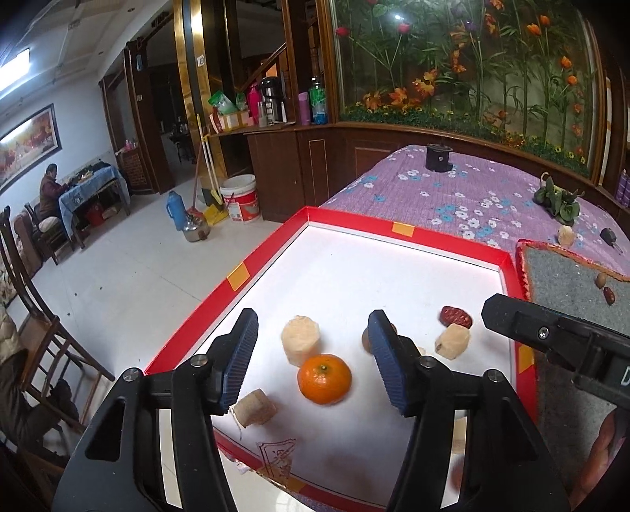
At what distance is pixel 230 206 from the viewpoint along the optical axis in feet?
6.269

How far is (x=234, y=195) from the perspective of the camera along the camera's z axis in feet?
6.003

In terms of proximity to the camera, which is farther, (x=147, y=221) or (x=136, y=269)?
(x=147, y=221)

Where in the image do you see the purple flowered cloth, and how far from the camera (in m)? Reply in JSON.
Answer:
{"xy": [453, 197], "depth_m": 0.399}

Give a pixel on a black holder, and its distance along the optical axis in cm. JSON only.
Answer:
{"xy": [438, 156], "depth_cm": 49.5}

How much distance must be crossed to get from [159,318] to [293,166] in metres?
1.293

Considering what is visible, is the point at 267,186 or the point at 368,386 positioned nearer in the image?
the point at 368,386

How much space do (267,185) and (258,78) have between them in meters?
0.987

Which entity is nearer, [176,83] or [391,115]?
[391,115]

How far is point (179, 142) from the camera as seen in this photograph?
3.855 metres

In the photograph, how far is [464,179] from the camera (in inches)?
18.66

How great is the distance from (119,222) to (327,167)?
111.77 inches

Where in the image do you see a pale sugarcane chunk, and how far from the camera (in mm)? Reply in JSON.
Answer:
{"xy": [301, 345], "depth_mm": 149}

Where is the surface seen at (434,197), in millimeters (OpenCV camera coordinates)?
(226, -111, 400)

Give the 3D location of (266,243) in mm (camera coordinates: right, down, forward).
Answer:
(-47, -14, 250)

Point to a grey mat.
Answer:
[571,276]

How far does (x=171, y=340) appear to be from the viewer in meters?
0.157

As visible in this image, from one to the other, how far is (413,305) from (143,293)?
1756 millimetres

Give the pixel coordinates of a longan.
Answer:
(600, 281)

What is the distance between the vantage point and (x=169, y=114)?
11.174 feet

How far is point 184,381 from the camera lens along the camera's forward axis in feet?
0.208

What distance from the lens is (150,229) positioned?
217.5 centimetres

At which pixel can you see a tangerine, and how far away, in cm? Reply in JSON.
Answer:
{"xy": [324, 378], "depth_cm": 12.9}
